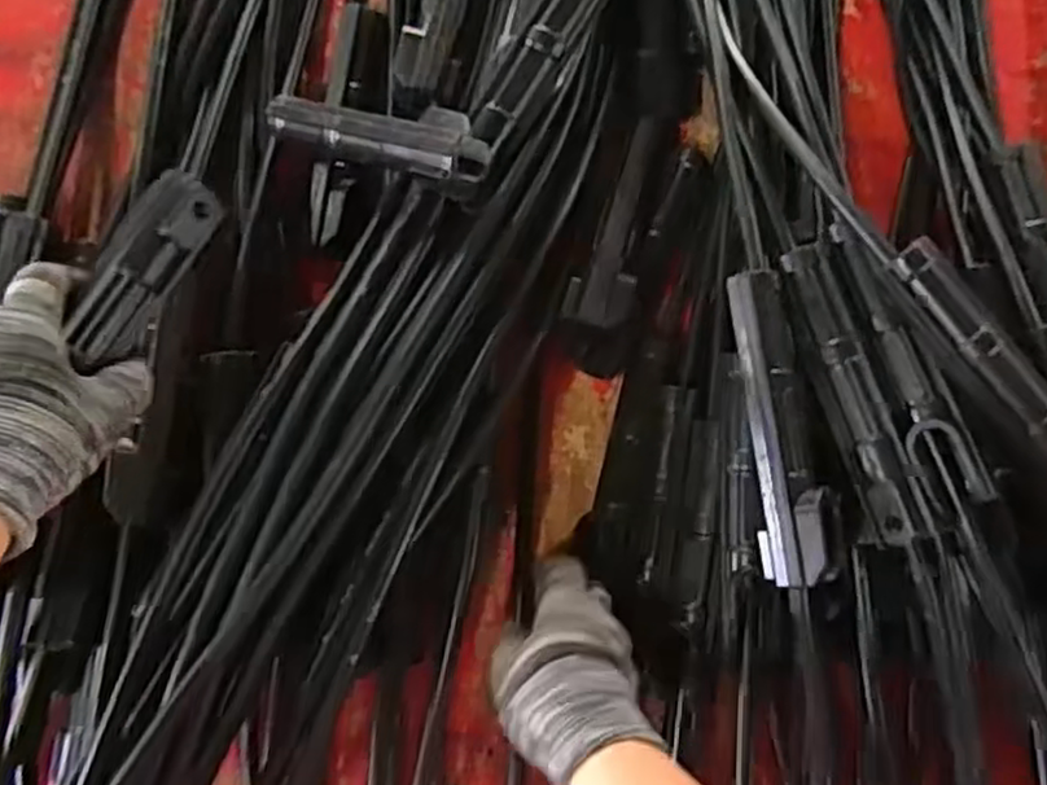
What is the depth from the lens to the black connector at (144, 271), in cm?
40.2
